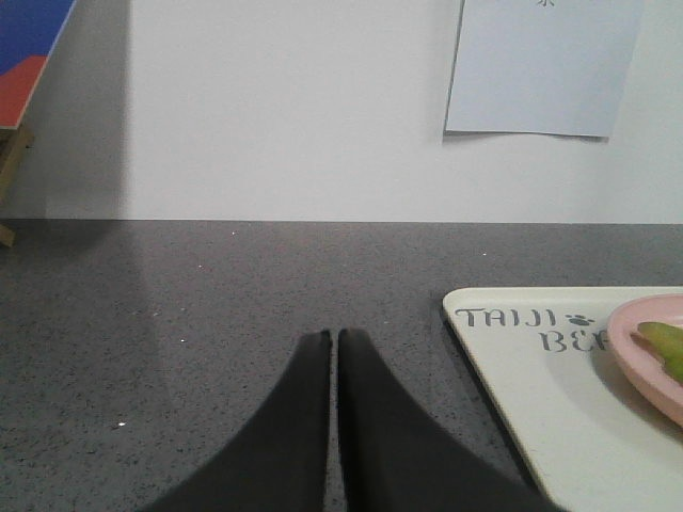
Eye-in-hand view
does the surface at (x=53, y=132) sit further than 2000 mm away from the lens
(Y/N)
N
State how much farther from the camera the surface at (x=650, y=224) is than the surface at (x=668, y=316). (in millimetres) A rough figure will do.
302 mm
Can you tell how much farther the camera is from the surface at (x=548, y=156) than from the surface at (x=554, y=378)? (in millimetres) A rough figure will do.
316 mm
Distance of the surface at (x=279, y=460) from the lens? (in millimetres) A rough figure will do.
69 mm
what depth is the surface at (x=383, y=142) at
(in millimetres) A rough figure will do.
654 mm
